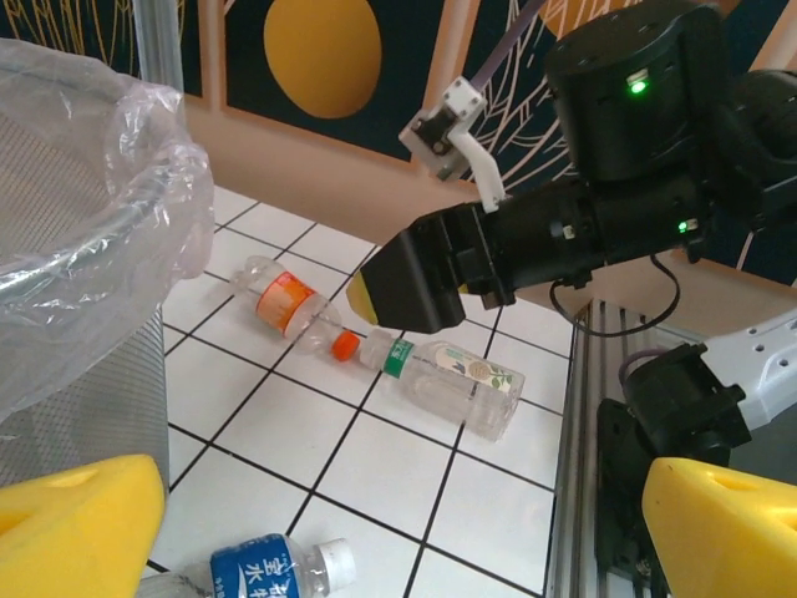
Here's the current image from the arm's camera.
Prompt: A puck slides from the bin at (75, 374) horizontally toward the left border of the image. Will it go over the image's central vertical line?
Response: No.

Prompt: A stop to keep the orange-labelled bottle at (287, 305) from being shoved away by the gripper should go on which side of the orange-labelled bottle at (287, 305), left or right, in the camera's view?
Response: Left.

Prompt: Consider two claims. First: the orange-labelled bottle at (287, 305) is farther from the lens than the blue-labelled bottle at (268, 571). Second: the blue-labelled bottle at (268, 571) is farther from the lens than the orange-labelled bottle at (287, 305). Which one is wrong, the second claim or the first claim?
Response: The second claim.

